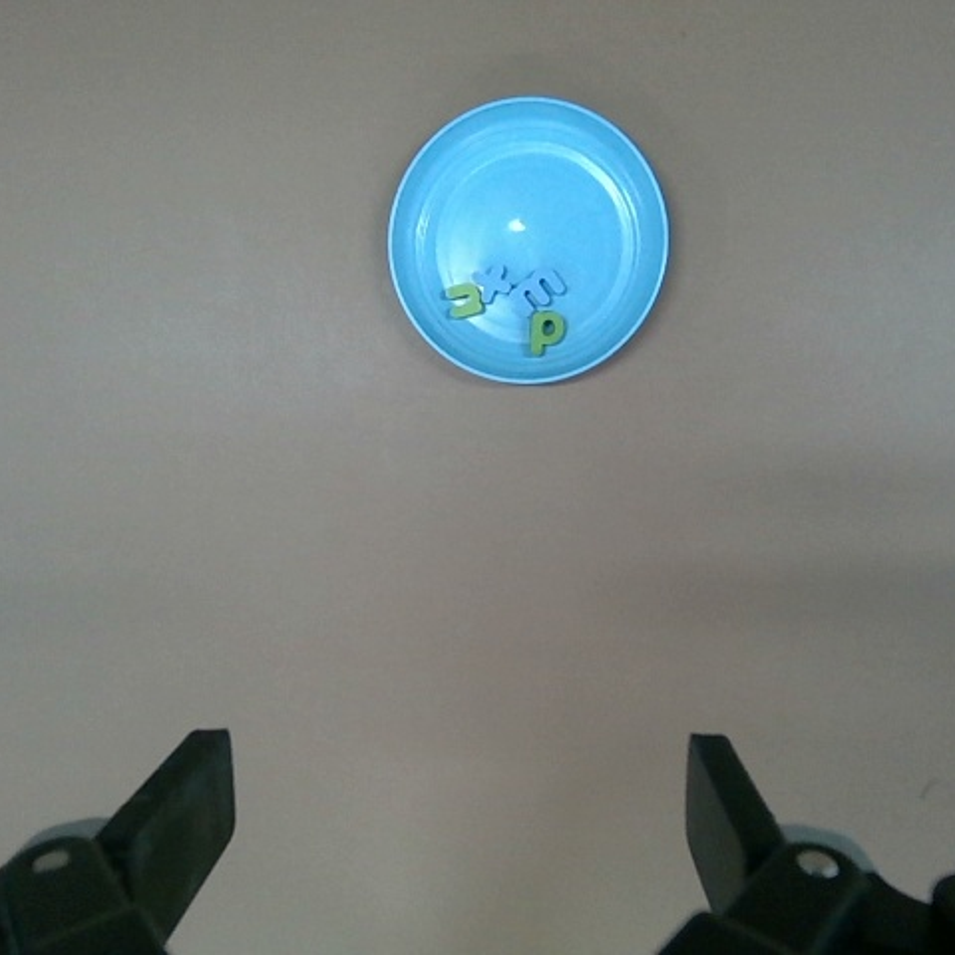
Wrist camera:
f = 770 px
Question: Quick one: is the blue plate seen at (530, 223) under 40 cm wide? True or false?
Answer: True

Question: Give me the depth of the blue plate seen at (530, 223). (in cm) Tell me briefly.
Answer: Depth: 56.6 cm.

